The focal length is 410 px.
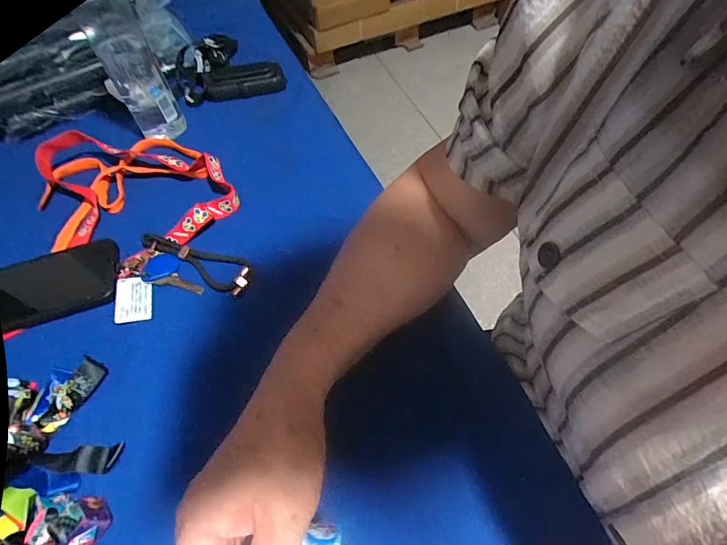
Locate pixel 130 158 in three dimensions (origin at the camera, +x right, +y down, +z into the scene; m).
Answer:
(-0.281, -0.138, 0.499)

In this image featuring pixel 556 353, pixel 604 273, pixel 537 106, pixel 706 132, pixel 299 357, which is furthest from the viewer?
pixel 299 357

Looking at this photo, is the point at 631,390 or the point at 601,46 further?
the point at 601,46

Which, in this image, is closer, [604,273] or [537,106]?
[604,273]

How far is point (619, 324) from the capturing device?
175 millimetres

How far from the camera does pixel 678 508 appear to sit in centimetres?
15.1

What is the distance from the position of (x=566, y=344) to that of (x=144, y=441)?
0.311 metres

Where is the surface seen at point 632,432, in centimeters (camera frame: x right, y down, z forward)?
(10.9, 6.4, 16.7)

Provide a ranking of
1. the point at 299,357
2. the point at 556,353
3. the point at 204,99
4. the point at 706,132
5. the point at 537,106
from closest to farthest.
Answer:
the point at 706,132 → the point at 556,353 → the point at 537,106 → the point at 299,357 → the point at 204,99

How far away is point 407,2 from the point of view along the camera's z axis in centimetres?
213.8

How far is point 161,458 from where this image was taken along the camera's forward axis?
315 mm

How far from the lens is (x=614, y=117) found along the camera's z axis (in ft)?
0.615

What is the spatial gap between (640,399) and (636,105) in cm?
12.4

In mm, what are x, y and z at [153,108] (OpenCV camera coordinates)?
(-259, -203, 511)

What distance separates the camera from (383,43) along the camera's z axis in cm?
229.7

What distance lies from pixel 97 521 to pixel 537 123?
14.90 inches

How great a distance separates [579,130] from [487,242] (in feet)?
0.570

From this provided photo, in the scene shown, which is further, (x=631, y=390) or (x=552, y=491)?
(x=552, y=491)

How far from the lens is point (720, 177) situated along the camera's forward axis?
14.7cm

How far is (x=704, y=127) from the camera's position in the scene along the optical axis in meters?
0.154

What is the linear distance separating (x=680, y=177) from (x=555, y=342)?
86 mm

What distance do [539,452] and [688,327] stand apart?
175 millimetres

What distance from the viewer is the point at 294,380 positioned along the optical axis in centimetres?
25.3
